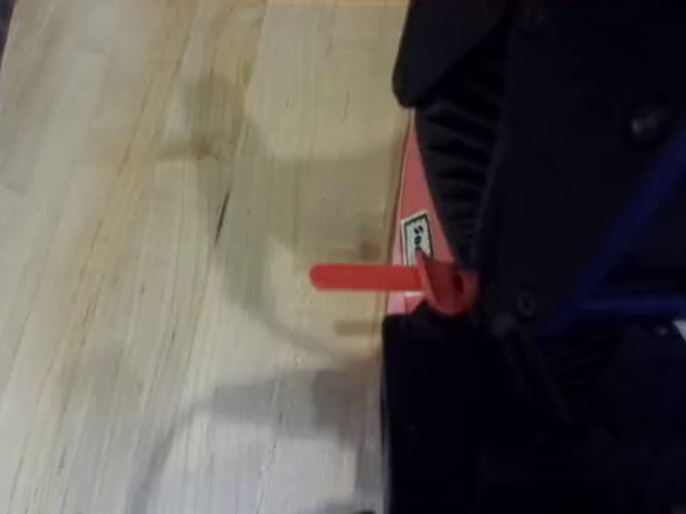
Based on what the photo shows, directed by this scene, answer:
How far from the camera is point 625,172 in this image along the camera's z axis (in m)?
0.088

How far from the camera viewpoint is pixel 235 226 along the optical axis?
29.5 centimetres

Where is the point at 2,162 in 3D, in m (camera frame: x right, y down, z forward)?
(-0.202, -0.056, 0.322)

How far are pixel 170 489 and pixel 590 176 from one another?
0.776ft

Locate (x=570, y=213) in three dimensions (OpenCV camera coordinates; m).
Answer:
(0.045, -0.009, 0.100)

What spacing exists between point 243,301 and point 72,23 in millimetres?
231

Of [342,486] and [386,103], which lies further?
[386,103]

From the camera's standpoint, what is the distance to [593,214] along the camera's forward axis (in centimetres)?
9.5

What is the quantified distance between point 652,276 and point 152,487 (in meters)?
0.243

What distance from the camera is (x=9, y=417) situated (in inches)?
10.56

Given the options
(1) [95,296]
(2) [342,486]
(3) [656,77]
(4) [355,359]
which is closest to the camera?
(3) [656,77]

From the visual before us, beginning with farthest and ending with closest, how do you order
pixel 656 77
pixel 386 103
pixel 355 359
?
1. pixel 386 103
2. pixel 355 359
3. pixel 656 77

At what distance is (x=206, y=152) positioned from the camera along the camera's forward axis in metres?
0.313

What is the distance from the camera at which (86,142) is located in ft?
1.057

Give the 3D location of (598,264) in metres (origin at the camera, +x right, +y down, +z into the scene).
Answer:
(0.050, 0.002, 0.098)

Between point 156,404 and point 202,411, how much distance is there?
0.024 metres

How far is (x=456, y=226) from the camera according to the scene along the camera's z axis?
0.158m

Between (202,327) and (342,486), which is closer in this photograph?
(342,486)

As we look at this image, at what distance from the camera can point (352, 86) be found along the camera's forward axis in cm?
32.1

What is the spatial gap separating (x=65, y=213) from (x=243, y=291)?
0.382 feet

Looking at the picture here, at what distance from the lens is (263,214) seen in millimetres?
296

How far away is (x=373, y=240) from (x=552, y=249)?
0.597 ft
